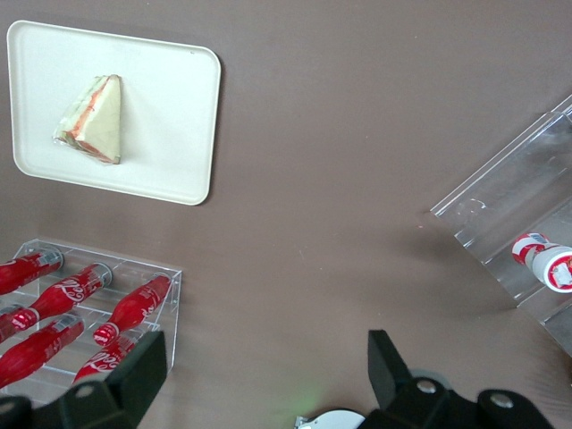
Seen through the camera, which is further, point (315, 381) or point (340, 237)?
point (315, 381)

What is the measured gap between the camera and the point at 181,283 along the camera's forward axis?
0.663 m

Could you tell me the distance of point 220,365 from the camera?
694 mm

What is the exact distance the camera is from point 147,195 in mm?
625

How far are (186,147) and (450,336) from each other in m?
0.573

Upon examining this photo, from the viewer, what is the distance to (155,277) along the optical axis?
2.137 feet

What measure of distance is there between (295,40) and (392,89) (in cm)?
16.8

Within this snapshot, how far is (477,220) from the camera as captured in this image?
0.583 metres

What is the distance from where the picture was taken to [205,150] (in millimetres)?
598

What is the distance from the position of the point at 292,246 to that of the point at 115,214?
324 millimetres

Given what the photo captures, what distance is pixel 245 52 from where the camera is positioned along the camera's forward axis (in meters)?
0.556

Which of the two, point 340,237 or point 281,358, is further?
point 281,358

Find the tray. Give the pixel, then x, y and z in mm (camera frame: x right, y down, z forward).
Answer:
(170,107), at (-200, -172, 586)

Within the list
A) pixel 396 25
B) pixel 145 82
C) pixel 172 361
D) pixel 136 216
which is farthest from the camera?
pixel 172 361

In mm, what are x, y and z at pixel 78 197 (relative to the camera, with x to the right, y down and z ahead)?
(-384, -27, 643)

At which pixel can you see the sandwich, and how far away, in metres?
(94, 116), 0.531 metres

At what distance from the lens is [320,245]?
62.1 centimetres

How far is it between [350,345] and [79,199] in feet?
1.849

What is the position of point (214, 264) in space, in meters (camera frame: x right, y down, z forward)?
(-0.140, 0.096, 0.648)
